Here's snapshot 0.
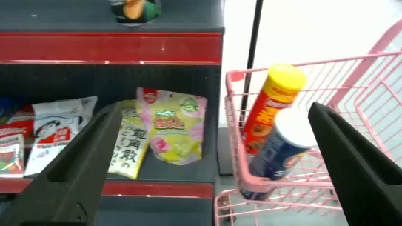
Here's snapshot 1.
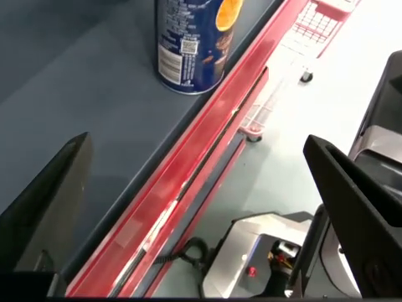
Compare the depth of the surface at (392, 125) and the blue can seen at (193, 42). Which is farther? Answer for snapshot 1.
The surface at (392, 125).
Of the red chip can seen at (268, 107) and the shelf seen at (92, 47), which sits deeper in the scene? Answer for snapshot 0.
The red chip can.
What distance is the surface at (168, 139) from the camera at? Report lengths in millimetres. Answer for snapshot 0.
611 mm.
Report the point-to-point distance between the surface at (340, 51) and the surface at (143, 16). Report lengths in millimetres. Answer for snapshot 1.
1708 mm.
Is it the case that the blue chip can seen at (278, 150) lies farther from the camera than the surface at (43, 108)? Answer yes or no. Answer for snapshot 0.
No.
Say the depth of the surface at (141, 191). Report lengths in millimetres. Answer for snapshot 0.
635 mm.
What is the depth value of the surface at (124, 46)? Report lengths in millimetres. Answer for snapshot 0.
326 mm.
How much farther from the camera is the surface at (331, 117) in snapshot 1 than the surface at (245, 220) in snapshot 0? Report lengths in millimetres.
416 mm.
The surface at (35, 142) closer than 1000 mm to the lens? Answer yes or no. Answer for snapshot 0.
Yes.
